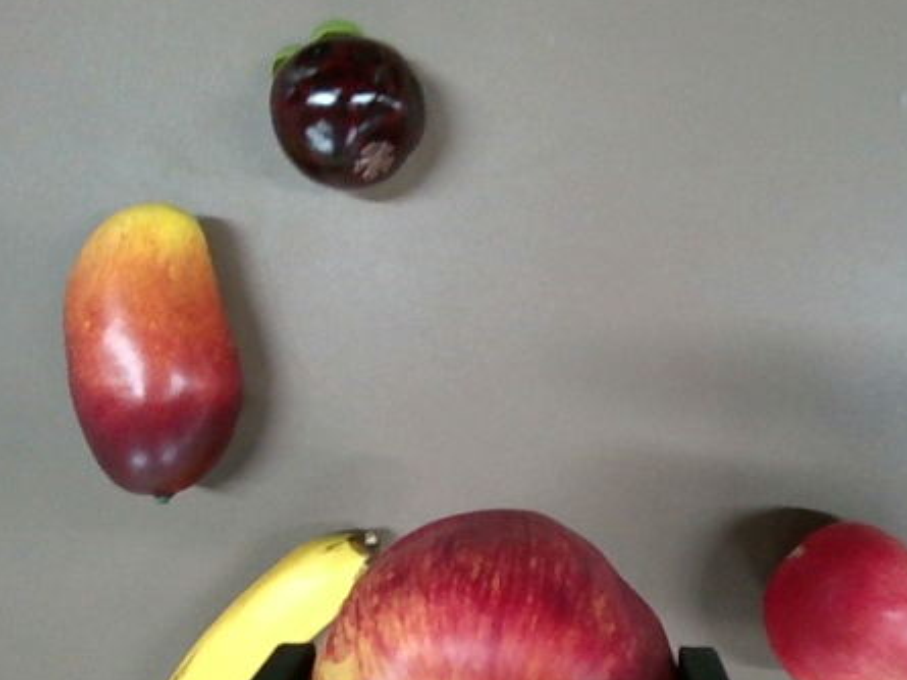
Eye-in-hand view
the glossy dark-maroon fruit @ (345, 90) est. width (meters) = 0.06
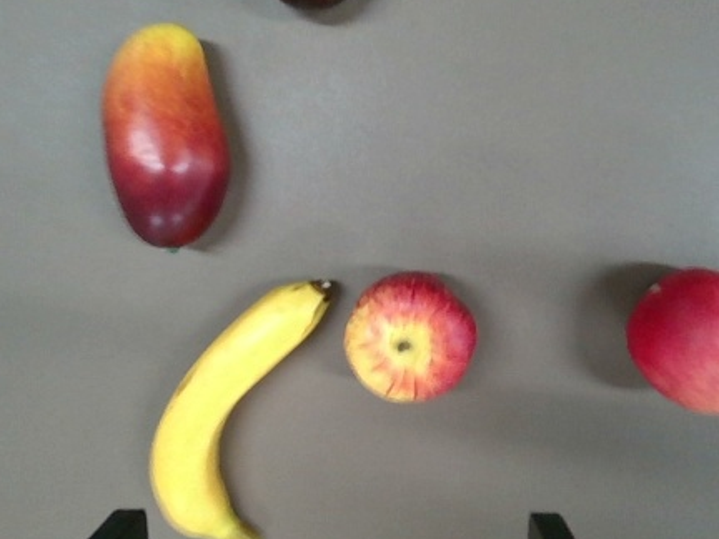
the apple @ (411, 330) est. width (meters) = 0.07
